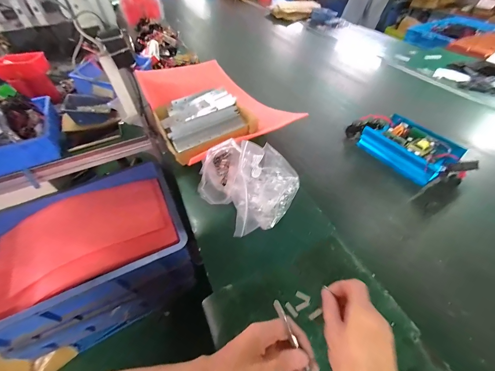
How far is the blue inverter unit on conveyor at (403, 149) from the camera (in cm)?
67.6
